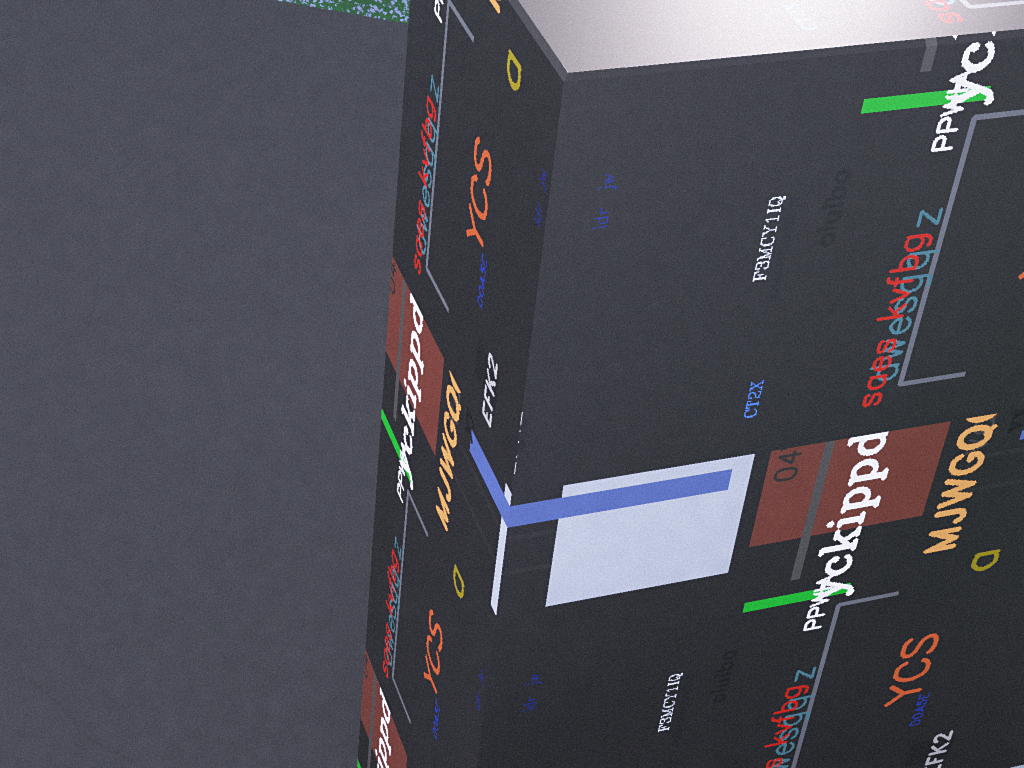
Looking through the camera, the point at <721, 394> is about 0.29 meters away.
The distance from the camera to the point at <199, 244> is 0.61 meters.
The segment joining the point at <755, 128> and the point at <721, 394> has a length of 0.05 meters.
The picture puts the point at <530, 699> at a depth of 0.33 meters.
